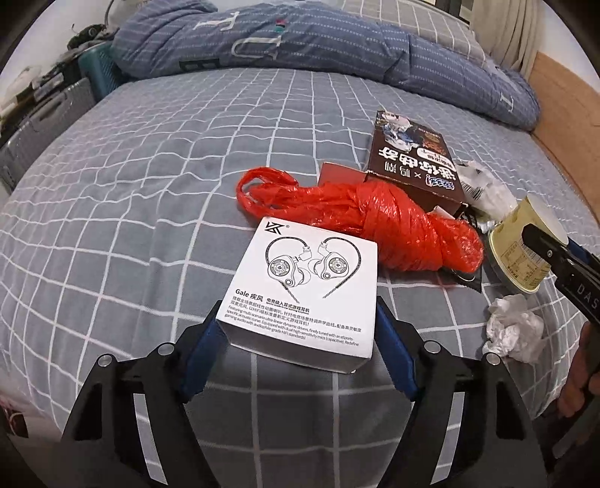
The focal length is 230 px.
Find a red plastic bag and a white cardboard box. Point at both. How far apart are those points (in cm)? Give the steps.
Red plastic bag: pixel (375, 225), depth ≈ 13.3 cm
White cardboard box: pixel (303, 289), depth ≈ 10.4 cm
Gap across the image ≈ 5.5 cm
Depth gap = 13.3 - 10.4 = 2.9 cm
Total distance = sqrt(gap across the image^2 + depth gap^2) = sqrt(5.5^2 + 2.9^2) = 6.2 cm
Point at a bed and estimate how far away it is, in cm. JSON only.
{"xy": [157, 158], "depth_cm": 22.5}
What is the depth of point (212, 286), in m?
0.138
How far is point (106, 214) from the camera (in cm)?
17.0
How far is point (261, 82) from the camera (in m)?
0.441
